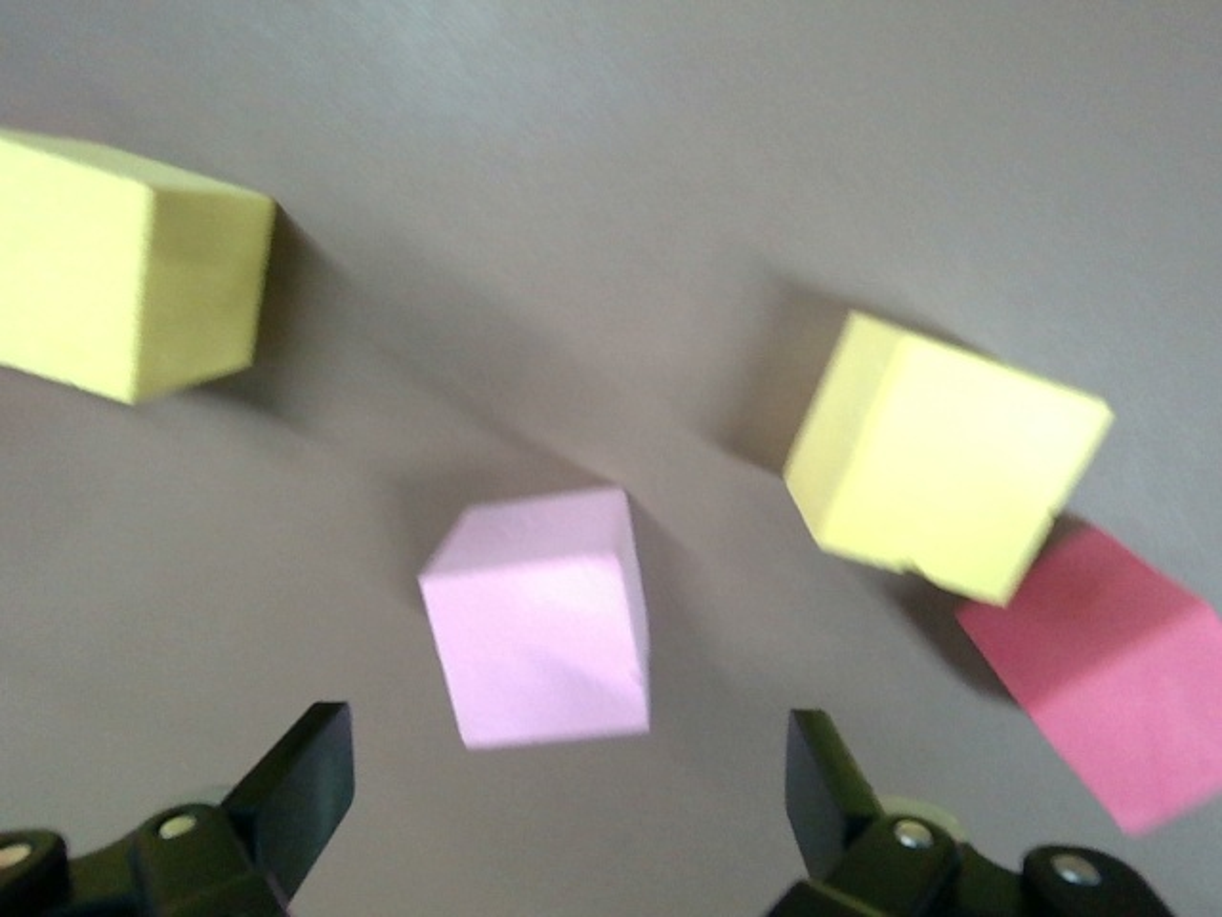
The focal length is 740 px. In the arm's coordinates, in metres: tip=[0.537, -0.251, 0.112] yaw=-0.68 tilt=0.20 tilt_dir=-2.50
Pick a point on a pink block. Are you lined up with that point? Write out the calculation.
Pink block: at (531, 583)
Spot straight below the gripper: (591, 625)
Error right in the picture ≈ -0.017 m
Error up in the picture ≈ 0.013 m
Picture right, in the arm's axes = (cos(yaw), sin(yaw)) = (cos(-0.68), sin(-0.68)) = (0.778, -0.629)
Picture up, in the arm's axes = (-sin(yaw), cos(yaw)) = (0.629, 0.778)
Move = error right × picture right + error up × picture up = -0.017 × (0.778, -0.629) + 0.013 × (0.629, 0.778) = (-0.005, 0.021) m
Goal = tip + move = (0.537, -0.251) + (-0.005, 0.021) = (0.532, -0.230) m
Length of the move = √((-0.005)² + 0.021²) = 0.022 m
Lined up (within 0.02 m)? 0.022 ≥ 0.02, so no
